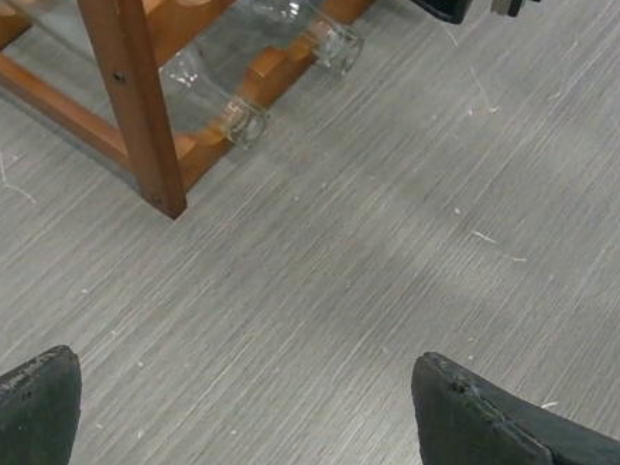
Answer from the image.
Question: Is the target, the bottle near (40, 2), left or right of where the fingers are? Answer in a sentence.
Answer: Relative to the end effector, the bottle near (40, 2) falls on the left.

Question: How much further along its pointing direction must the tool tip go to reach the level of the bottle near (40, 2)? Use mm. No need to be exact. Answer in a sentence.
Answer: The approach-axis offset between the TCP and the bottle near (40, 2) is 343 mm.

